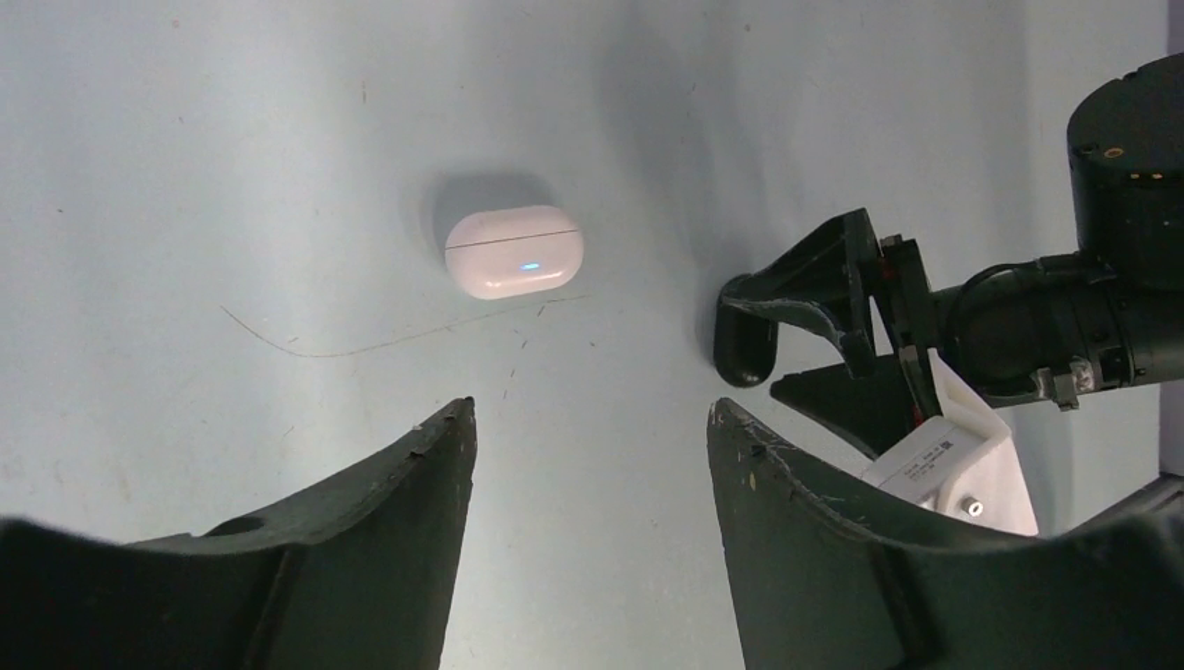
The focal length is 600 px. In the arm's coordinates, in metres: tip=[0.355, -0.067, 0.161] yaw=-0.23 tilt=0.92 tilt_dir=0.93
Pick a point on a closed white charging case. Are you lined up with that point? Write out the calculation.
Closed white charging case: at (513, 251)
Going straight down, the gripper lands at: (443, 361)
Offset right in the picture ≈ 0.026 m
Offset up in the picture ≈ 0.050 m
Picture right, in the arm's axes = (cos(yaw), sin(yaw)) = (cos(-0.23), sin(-0.23)) = (0.974, -0.228)
Picture up, in the arm's axes = (-sin(yaw), cos(yaw)) = (0.228, 0.974)
Move = offset right · picture right + offset up · picture up = 0.026 · (0.974, -0.228) + 0.050 · (0.228, 0.974) = (0.037, 0.043) m
Goal = tip + move = (0.355, -0.067) + (0.037, 0.043) = (0.392, -0.024) m
Distance to move = √(0.037² + 0.043²) = 0.057 m
Lined up (within 0.02 m)? 0.057 ≥ 0.02, so no
